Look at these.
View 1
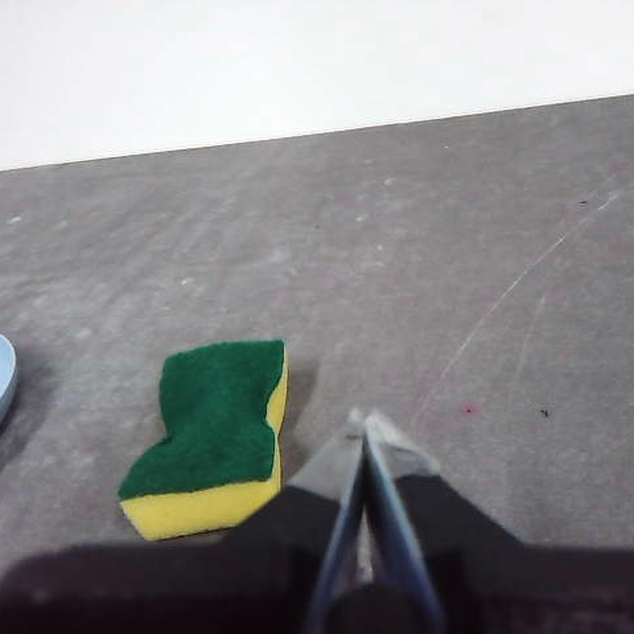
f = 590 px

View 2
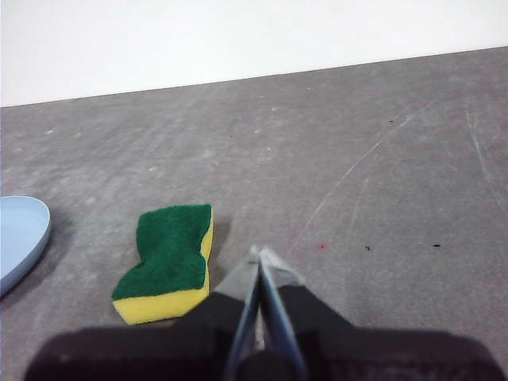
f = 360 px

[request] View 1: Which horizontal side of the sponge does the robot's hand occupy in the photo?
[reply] Right.
